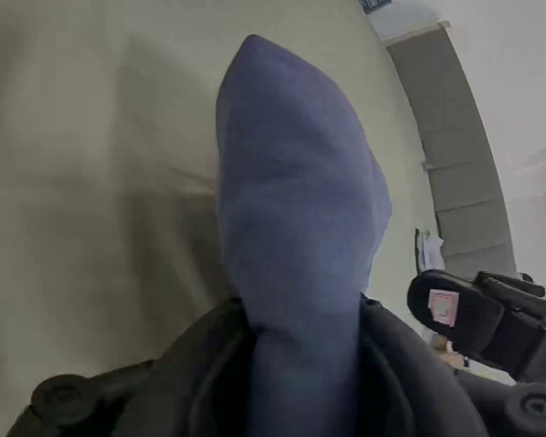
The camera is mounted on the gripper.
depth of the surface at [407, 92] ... 41 in
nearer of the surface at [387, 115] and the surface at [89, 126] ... The surface at [89, 126]
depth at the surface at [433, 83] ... 38 in
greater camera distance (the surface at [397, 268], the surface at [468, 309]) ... The surface at [397, 268]
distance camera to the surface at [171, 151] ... 5 in
